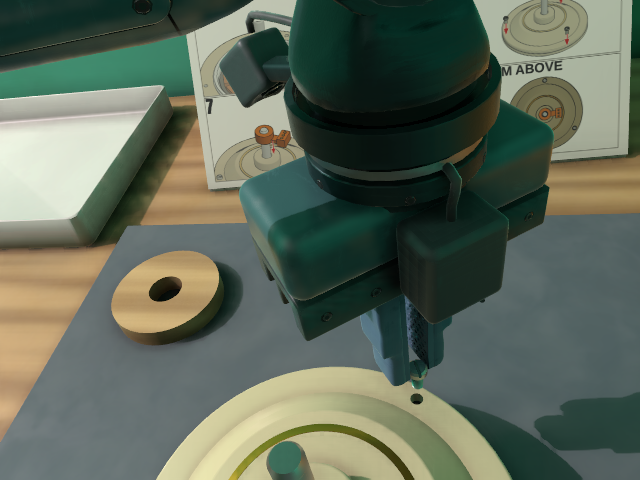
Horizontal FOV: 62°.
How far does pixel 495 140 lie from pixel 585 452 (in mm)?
220

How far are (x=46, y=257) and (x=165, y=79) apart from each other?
1.112 feet

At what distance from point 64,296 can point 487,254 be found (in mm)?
429

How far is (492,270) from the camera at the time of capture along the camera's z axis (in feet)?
0.598

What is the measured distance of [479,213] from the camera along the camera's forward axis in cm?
17.4

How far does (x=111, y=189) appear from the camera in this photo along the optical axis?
56.8cm

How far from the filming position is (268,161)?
55.5 cm

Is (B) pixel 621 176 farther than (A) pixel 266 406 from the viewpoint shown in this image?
Yes

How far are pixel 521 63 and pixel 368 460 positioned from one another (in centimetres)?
40.4

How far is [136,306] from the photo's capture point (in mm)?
428

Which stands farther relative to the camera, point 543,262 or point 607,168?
point 607,168

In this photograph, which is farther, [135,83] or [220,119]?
[135,83]

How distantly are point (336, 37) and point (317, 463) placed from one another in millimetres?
187

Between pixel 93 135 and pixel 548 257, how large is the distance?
577 mm

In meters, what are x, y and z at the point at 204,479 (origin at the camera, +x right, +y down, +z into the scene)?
(-0.059, 0.122, 0.270)

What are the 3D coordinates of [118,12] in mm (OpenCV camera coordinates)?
(-43, -49, 114)

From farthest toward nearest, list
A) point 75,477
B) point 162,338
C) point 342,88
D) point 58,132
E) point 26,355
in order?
point 58,132
point 26,355
point 162,338
point 75,477
point 342,88

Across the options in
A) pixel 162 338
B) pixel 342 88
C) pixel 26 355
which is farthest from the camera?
pixel 26 355

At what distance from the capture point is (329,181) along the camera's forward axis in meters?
0.174

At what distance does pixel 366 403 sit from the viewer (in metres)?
0.293

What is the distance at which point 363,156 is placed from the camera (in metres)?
0.154

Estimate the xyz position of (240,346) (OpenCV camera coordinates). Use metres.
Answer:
(-0.060, 0.081, 0.403)

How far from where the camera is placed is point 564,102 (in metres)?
0.506
